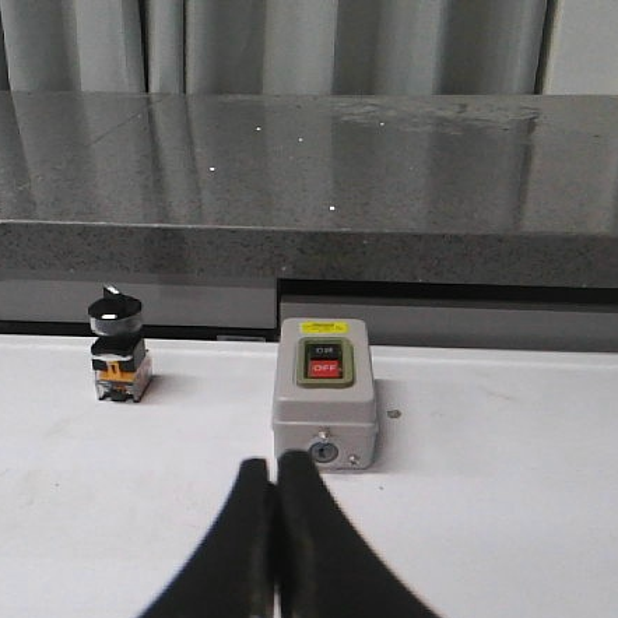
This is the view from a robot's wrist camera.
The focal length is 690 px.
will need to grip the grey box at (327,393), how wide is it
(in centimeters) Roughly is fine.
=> 6
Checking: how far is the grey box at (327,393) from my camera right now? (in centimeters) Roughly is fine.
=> 38
